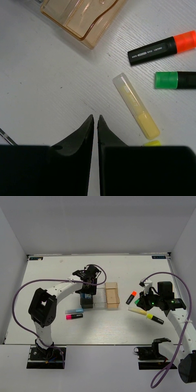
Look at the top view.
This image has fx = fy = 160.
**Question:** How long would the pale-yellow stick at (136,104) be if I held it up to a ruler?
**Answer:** 0.117 m

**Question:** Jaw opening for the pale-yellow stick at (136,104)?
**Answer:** 0.024 m

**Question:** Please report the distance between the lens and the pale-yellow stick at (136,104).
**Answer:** 0.260 m

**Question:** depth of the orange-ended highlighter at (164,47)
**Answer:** 0.244 m

